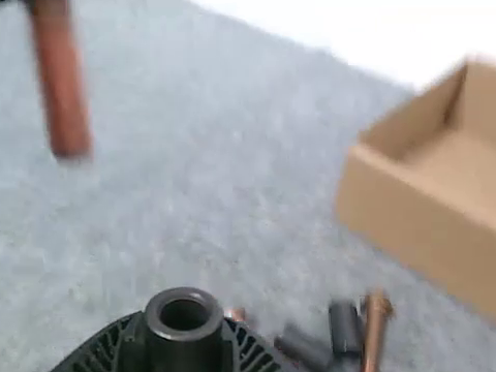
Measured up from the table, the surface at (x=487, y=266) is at 4 centimetres.
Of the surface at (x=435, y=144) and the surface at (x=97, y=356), the surface at (x=435, y=144) is lower.
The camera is 27 centimetres above the table.
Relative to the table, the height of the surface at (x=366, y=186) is 5 centimetres.
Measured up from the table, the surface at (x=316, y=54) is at 0 centimetres.
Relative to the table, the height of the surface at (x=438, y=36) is 5 centimetres.
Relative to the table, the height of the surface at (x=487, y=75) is 6 centimetres.
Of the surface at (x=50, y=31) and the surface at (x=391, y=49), the surface at (x=50, y=31) is higher.
